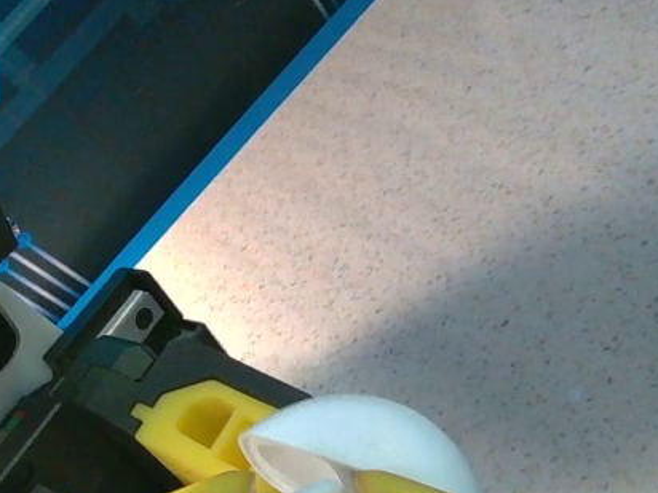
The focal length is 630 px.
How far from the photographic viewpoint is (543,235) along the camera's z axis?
0.415 meters

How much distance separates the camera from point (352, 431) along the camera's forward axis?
0.326ft

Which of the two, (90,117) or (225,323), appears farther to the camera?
(90,117)

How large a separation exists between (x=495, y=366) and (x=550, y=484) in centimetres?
7.7

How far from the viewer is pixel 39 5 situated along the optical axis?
1.942ft

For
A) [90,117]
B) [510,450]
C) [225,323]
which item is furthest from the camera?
[90,117]

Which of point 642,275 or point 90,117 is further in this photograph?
point 90,117

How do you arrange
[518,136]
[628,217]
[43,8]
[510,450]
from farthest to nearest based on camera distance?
1. [43,8]
2. [518,136]
3. [628,217]
4. [510,450]

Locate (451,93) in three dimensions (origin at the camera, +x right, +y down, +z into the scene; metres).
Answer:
(0.105, -0.132, 0.550)

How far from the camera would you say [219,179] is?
2.224 feet

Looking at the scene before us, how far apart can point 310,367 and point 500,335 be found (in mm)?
141

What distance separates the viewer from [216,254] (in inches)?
23.64

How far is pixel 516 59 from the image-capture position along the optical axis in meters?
0.529

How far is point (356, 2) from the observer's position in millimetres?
755

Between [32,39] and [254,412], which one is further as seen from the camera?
[32,39]

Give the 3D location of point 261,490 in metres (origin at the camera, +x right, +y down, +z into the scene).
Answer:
(-0.013, 0.046, 0.114)

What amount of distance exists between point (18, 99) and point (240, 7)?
0.260 meters

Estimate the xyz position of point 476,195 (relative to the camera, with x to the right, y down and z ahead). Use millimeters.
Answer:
(108, -37, 467)

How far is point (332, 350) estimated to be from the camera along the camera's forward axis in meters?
0.454

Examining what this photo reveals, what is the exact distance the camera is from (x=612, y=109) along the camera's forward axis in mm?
445

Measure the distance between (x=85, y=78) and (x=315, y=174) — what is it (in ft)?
0.873

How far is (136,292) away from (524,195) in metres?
0.338

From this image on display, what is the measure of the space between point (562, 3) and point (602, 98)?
0.417 ft
